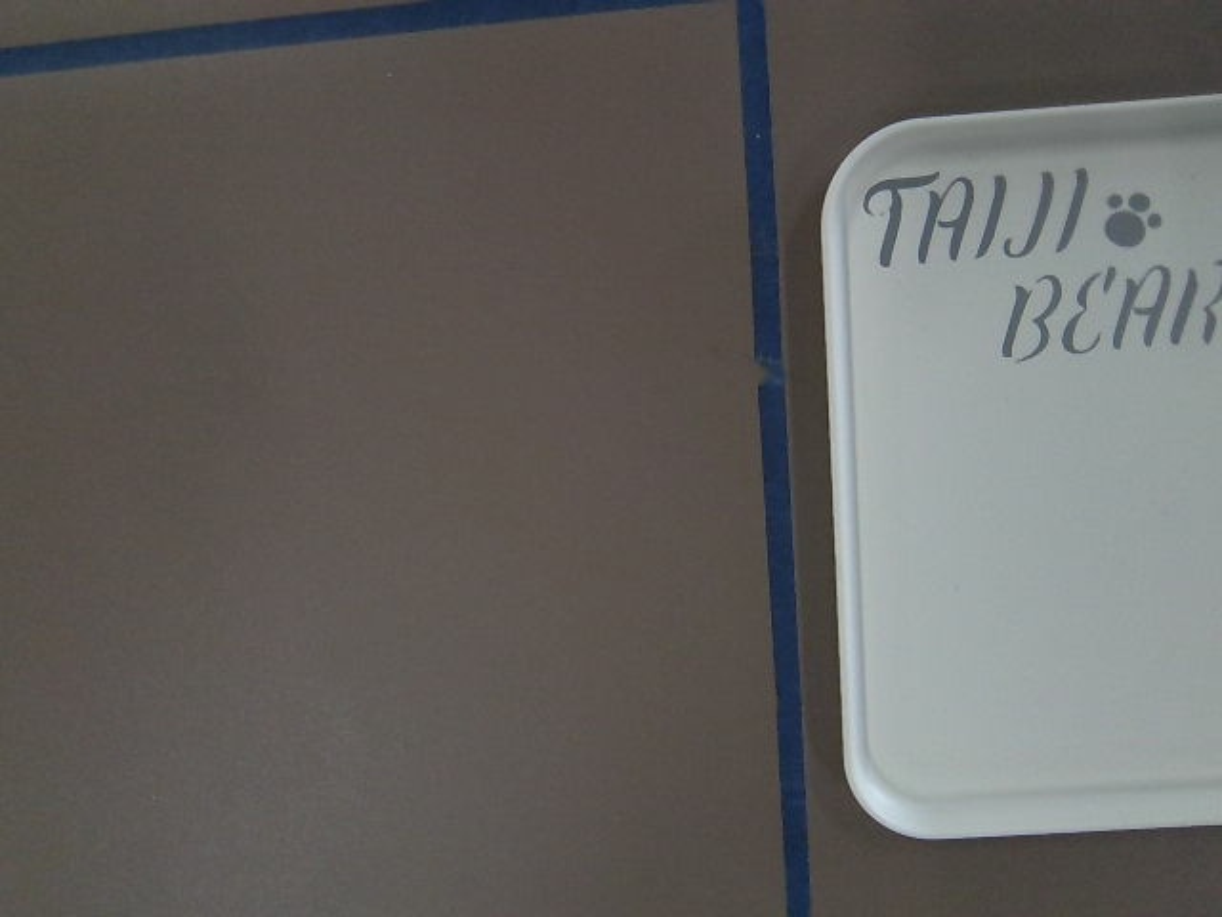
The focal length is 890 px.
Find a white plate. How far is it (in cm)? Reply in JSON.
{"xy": [1028, 409], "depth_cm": 32.6}
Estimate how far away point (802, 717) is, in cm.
34.9
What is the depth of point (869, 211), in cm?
31.8
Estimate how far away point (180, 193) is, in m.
0.33
